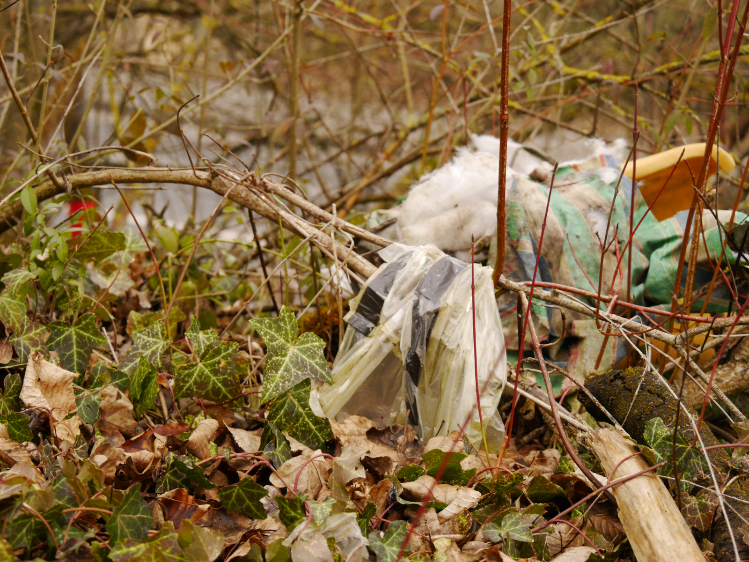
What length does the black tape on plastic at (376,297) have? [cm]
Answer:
about 9.8 cm
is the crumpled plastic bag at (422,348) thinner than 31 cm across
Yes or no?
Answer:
yes
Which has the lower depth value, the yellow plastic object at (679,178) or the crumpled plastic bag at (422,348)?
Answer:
the crumpled plastic bag
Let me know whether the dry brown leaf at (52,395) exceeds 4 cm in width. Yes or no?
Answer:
yes
